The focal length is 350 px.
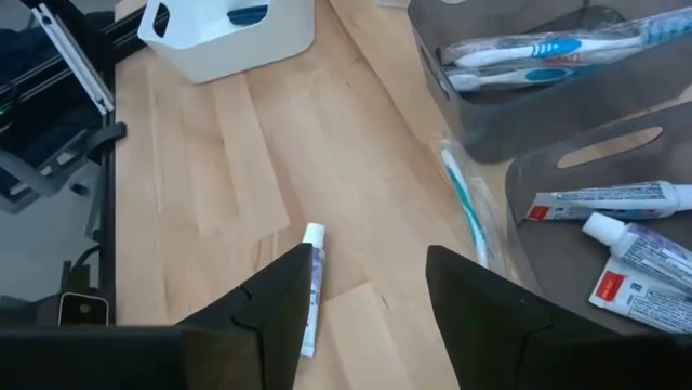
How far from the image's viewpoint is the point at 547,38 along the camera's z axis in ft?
0.890

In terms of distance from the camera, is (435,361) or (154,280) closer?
(435,361)

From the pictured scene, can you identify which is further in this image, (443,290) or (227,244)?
(227,244)

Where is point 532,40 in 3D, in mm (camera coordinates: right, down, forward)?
(152, -126, 279)

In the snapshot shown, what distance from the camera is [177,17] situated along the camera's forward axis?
0.460 metres

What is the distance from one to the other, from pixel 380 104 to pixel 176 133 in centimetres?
25.3

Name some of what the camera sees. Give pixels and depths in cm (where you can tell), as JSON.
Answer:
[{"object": "white-and-blue tube", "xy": [311, 284]}, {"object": "wrapped toothbrush", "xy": [463, 195], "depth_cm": 27.9}]

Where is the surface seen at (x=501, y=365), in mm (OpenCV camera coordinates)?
(29, 31, 65)

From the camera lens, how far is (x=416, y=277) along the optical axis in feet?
0.872

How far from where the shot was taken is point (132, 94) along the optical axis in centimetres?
49.8

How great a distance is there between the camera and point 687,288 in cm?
19.8

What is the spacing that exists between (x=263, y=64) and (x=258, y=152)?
0.434 feet

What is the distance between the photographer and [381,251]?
0.928 ft

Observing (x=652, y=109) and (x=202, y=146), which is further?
(x=202, y=146)

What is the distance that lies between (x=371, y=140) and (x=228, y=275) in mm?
181

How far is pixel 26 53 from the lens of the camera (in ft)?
2.026

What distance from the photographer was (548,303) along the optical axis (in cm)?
6.7

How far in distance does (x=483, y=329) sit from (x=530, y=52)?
0.284 metres
